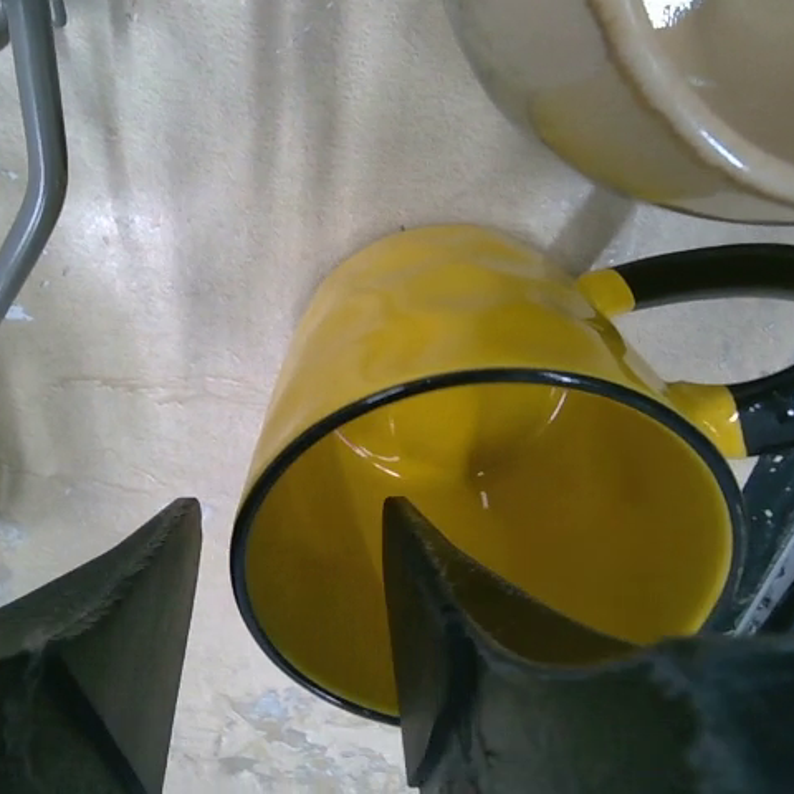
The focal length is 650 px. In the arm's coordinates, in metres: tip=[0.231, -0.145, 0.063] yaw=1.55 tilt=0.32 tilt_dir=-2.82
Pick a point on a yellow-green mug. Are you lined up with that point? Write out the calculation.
Yellow-green mug: pixel (412, 414)
Spot straight below the gripper: (291, 510)
Gap right in the picture ≈ 0.028 m
Gap up in the picture ≈ 0.001 m
Picture right, in the arm's axes = (cos(yaw), sin(yaw)) = (cos(1.55), sin(1.55)) = (0.021, 1.000)
Picture up, in the arm's axes = (-sin(yaw), cos(yaw)) = (-1.000, 0.021)
Move = gap right * picture right + gap up * picture up = 0.028 * (0.021, 1.000) + 0.001 * (-1.000, 0.021) = (0.000, 0.028) m
Goal = tip + move = (0.231, -0.145) + (0.000, 0.028) = (0.231, -0.117) m
Distance to move = sqrt(0.000^2 + 0.028^2) = 0.028 m
Lined up (within 0.02 m)? 0.028 >= 0.02, so no
